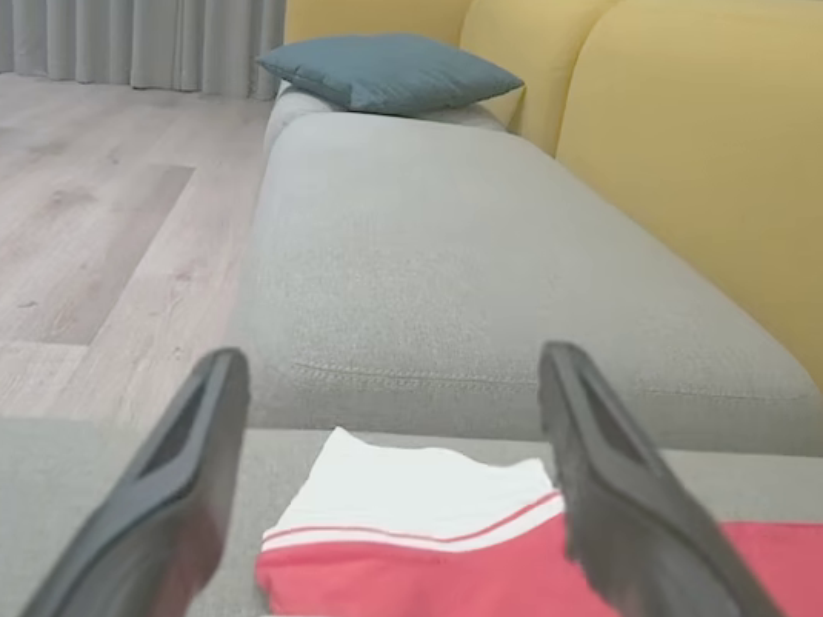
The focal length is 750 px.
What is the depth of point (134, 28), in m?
3.48
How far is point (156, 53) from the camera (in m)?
3.55
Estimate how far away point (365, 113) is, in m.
1.62
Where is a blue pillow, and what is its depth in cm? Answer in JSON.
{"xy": [393, 73], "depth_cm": 168.3}
